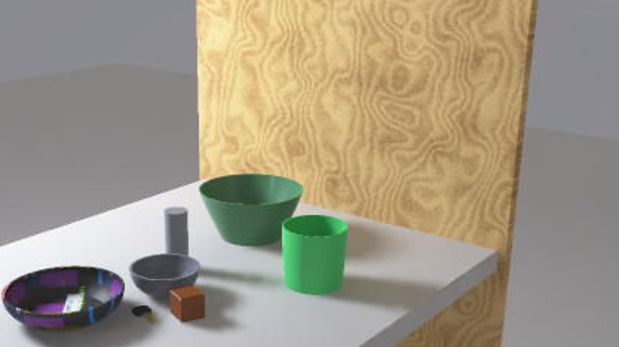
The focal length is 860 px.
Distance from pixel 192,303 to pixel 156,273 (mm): 113 mm
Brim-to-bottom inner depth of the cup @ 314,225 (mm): 69 mm
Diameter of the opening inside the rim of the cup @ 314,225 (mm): 74 mm
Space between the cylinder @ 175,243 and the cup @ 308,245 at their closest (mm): 119 mm
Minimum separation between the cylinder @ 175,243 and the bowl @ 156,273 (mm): 17 mm
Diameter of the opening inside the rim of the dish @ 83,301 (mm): 122 mm
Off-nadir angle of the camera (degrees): 74°
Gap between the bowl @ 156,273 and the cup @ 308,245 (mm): 98 mm
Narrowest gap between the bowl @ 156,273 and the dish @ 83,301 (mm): 14 mm
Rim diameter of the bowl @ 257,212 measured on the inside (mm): 137 mm
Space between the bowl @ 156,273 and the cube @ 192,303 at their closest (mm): 14 mm
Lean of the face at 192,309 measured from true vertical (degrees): 0°
